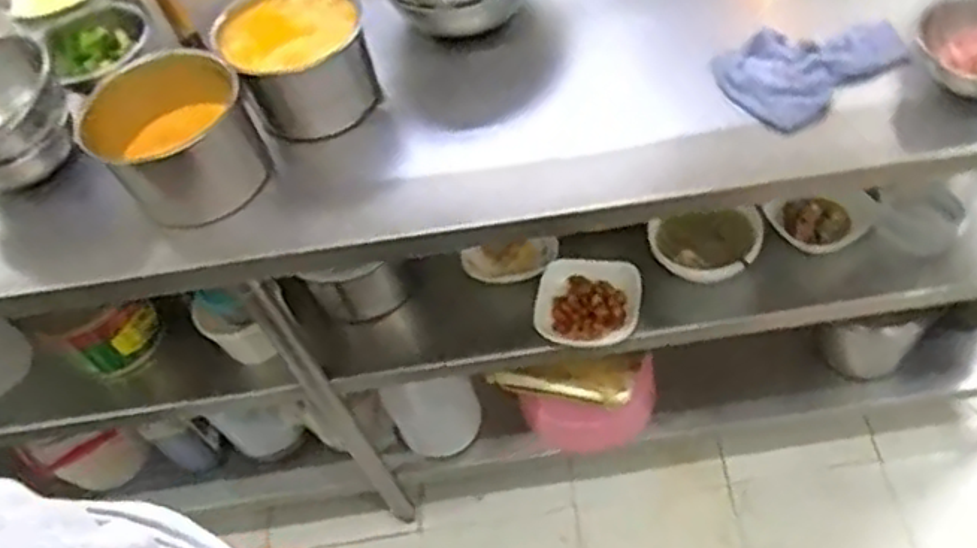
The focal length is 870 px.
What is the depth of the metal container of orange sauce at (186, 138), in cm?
103.0
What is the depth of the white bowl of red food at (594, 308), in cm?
131.7
